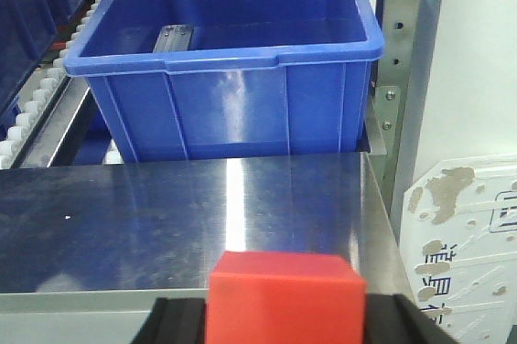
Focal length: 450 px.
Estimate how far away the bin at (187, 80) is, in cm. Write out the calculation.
Actual span: about 31.1 cm
Endpoints: (88, 80), (368, 80)
Apparent span = 368 - 88 = 280 px
Depth = focal length * actual span / apparent span = 450 * 31.1 / 280 = 50.0 cm
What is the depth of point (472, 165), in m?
0.868
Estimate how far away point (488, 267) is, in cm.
102.8
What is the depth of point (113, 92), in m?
0.511
